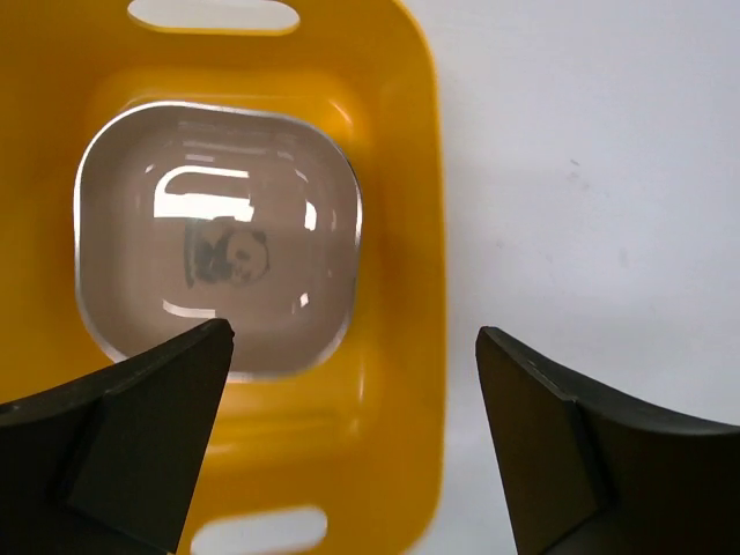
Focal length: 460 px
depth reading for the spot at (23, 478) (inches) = 2.4
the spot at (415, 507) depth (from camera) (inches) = 10.3
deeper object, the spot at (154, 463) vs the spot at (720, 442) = spot at (154, 463)
